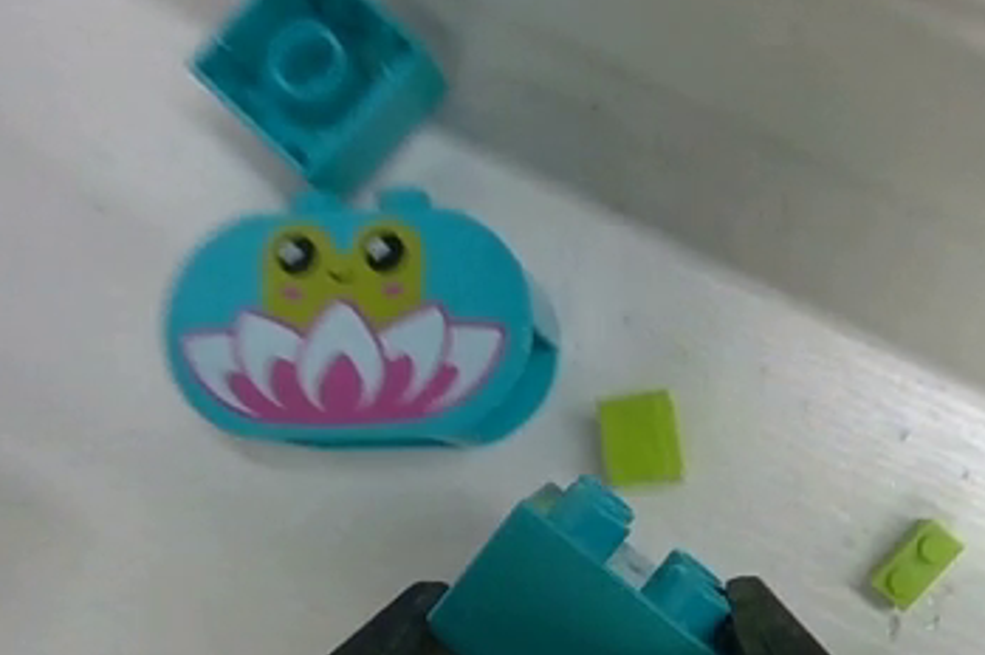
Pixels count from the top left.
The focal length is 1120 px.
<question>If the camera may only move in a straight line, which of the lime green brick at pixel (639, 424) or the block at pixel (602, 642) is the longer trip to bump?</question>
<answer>the lime green brick</answer>
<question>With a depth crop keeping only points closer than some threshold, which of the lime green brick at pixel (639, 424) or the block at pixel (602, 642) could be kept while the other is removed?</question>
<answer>the block</answer>
